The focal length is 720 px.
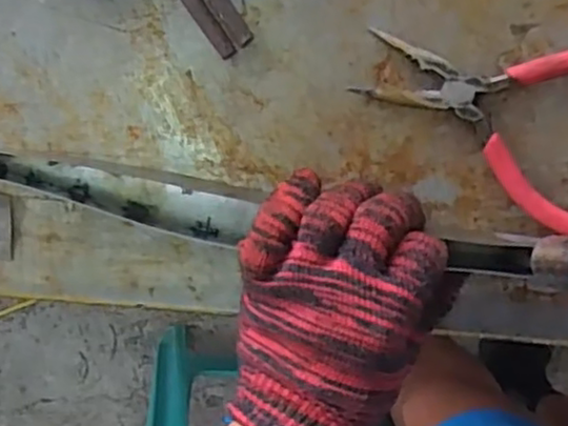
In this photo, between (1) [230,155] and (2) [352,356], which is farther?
(1) [230,155]

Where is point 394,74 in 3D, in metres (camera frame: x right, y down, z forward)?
(0.058, -0.073, 0.387)

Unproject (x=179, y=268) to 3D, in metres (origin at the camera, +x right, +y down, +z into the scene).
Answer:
(-0.059, 0.031, 0.400)

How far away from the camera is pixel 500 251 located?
37.9cm

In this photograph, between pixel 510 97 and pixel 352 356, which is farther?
pixel 510 97

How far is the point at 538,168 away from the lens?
15.47 inches

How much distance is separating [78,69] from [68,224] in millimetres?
86

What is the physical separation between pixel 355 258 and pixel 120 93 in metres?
0.158

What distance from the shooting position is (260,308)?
0.359m

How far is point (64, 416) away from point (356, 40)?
99.3 cm

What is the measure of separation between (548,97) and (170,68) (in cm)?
19.8

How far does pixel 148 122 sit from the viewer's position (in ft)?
1.281

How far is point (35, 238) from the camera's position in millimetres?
397

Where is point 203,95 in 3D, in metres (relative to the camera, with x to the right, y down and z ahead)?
(-0.044, -0.064, 0.387)

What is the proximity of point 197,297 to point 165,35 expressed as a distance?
0.145 metres

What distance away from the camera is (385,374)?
345 mm

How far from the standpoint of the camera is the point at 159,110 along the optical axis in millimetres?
390

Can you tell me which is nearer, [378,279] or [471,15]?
[378,279]

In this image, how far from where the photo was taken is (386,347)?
33.4cm

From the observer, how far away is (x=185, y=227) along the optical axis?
39.3 cm

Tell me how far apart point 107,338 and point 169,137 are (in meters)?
0.864
